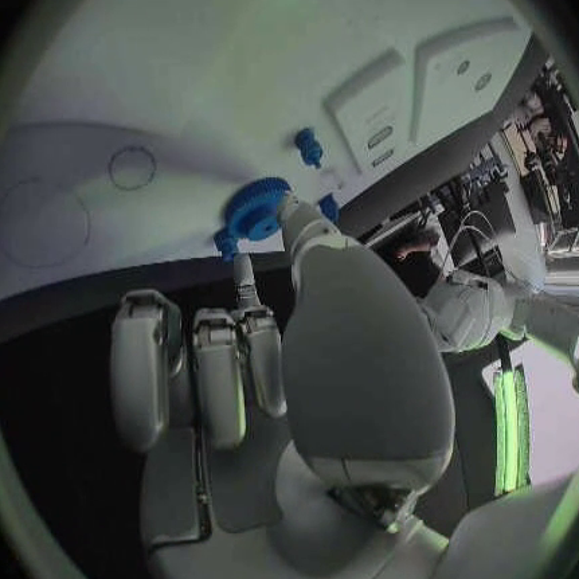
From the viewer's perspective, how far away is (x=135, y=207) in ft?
0.268

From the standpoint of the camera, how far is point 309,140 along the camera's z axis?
0.101 m

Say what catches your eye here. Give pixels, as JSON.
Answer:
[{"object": "board", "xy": [179, 78]}]

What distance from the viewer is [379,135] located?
0.119 metres

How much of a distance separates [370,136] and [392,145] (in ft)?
0.158

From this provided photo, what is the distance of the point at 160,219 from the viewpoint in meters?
0.105

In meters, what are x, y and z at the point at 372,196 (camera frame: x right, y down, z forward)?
(0.141, -0.127, 0.275)

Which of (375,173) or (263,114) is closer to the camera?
(263,114)

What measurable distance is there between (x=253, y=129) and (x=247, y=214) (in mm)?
61

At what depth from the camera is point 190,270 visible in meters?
0.207

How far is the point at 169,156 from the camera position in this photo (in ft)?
0.233

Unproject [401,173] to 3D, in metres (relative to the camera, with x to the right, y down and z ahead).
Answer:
(0.176, -0.147, 0.234)

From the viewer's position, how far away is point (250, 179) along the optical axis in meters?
0.121

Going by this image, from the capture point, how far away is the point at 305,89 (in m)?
0.072

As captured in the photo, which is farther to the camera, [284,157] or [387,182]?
[387,182]

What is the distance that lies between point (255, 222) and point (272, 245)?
0.394 feet

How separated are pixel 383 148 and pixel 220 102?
0.148 metres

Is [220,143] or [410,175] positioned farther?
[410,175]
